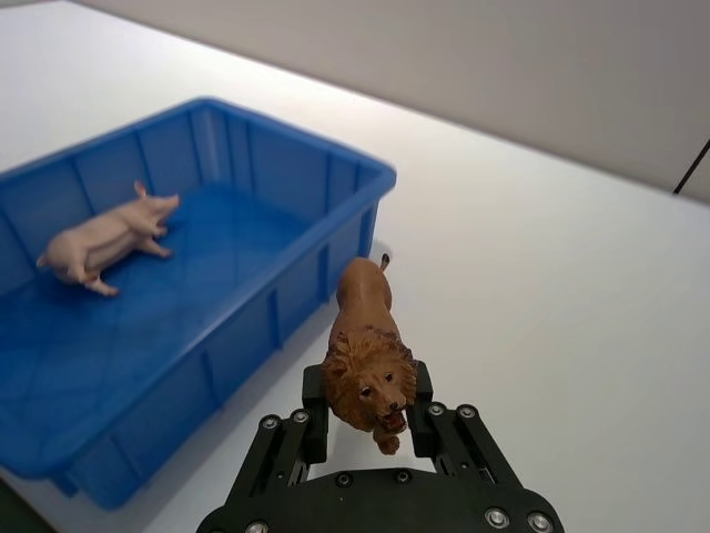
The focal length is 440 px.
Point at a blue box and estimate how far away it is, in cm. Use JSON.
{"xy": [372, 173], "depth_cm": 28.7}
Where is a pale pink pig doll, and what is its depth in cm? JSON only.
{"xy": [105, 238], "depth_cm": 27.4}
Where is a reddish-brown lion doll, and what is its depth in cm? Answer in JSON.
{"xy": [366, 350], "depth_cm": 15.4}
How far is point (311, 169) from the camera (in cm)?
31.5
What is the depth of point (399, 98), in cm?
53.6
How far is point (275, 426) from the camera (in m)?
0.142
